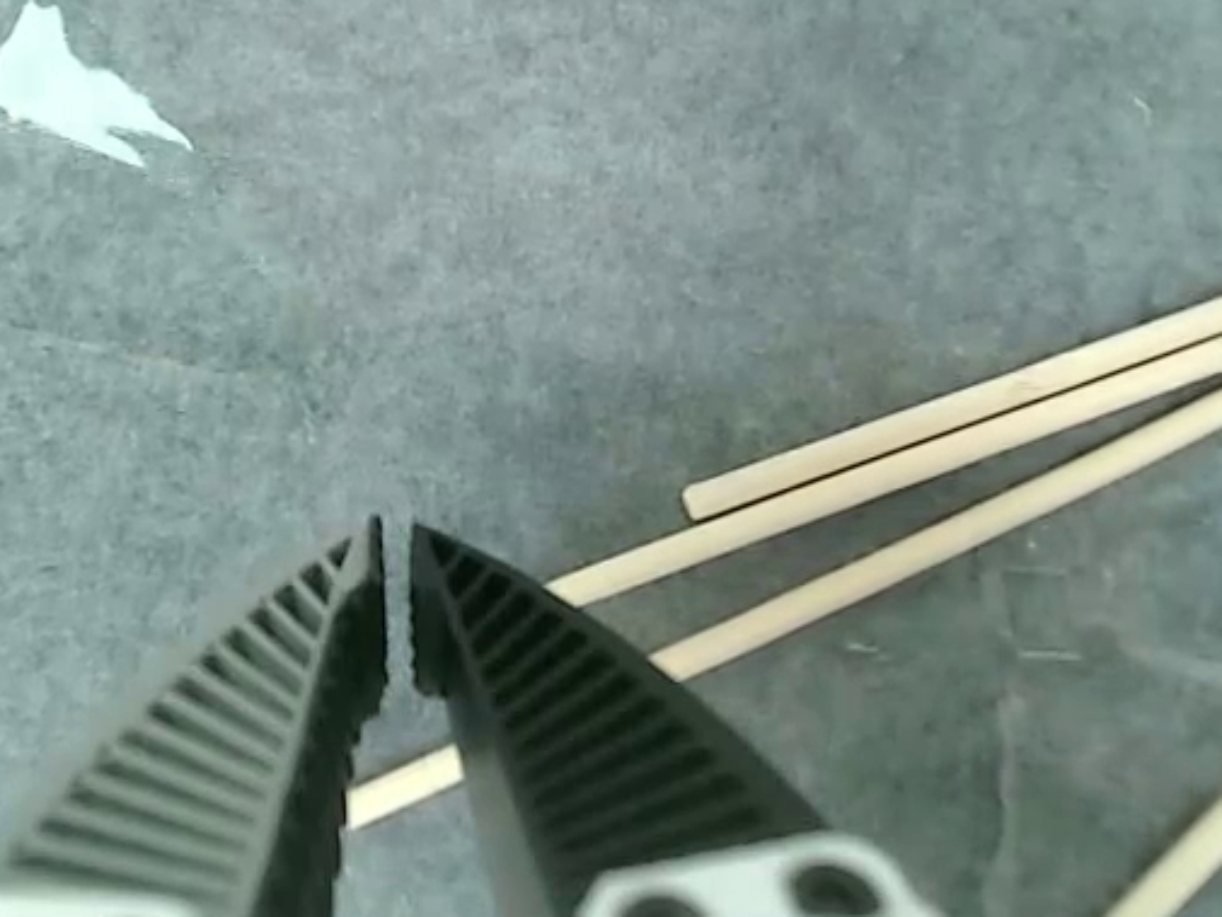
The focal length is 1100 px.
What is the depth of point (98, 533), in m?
0.157
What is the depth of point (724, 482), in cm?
16.0
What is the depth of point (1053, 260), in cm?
16.3
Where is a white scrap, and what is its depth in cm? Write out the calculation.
Pixel: (78, 88)
Edge pixels: (8, 40), (132, 166)
Size in pixels = √((132 - 8)² + (166 - 40)²) = 177 px
True size ≈ 2.4 cm
Depth = focal length × true size / size in pixels = 1100 × 2.4 / 177 = 14.9 cm
